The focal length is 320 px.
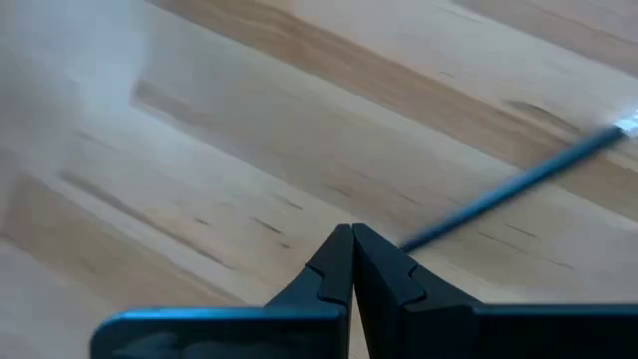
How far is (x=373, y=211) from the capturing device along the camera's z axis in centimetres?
13.0

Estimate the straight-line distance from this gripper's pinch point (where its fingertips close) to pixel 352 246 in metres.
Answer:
0.023

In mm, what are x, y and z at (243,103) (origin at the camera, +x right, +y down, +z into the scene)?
(-34, -32, 134)

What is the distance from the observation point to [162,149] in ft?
0.466

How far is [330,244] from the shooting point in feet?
0.283

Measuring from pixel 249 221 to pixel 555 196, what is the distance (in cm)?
12.0

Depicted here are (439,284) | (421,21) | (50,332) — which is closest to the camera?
(439,284)

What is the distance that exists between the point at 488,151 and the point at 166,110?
0.133m

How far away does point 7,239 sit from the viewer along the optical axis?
16.0cm

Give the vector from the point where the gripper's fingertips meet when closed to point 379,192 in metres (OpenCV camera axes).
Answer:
(0.011, -0.013, 0.020)

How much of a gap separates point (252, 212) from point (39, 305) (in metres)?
0.126

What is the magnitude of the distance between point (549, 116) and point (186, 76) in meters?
0.143

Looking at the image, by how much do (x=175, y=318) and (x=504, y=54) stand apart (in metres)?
0.130

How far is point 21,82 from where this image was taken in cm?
15.0

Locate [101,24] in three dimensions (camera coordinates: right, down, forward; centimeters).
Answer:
(-9.9, -6.8, 14.1)

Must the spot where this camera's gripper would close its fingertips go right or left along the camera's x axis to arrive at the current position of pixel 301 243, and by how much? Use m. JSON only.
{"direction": "left", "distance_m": 0.021}

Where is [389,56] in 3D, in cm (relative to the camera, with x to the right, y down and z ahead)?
(2.4, -4.7, 12.3)

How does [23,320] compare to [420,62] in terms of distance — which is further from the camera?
[23,320]

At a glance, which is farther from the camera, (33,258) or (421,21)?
(33,258)

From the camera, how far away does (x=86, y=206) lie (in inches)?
5.96

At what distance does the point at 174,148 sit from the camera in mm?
141

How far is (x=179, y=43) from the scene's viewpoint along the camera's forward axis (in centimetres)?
13.6

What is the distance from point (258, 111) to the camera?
13.3 centimetres

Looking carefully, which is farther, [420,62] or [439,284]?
[420,62]

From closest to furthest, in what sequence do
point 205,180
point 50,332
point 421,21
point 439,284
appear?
point 439,284
point 421,21
point 205,180
point 50,332

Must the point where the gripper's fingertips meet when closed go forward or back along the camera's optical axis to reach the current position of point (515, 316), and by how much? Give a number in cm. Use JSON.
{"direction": "back", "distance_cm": 7.4}
